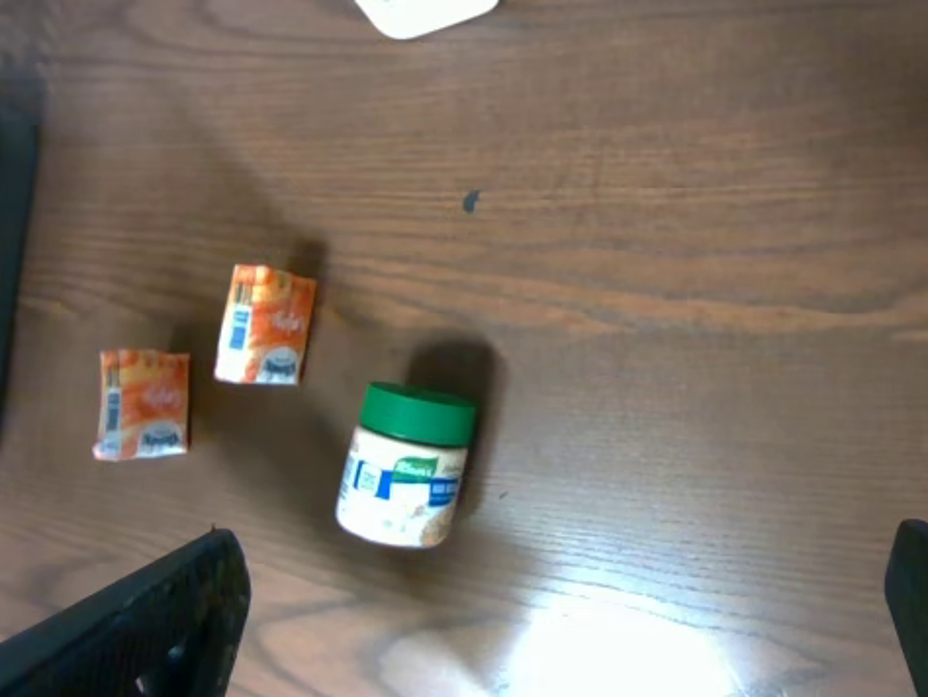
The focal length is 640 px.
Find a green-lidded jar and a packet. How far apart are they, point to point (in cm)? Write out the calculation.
Green-lidded jar: pixel (416, 427), depth ≈ 34.9 cm
Packet: pixel (141, 431), depth ≈ 43.0 cm
Offset across the image ≈ 20.6 cm
Depth offset = 43.0 - 34.9 = 8.1 cm
Total distance = √(offset across the image² + depth offset²) = √(20.6² + 8.1²) = 22.1 cm
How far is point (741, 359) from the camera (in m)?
0.363
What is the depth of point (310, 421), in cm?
44.0
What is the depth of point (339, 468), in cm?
43.1
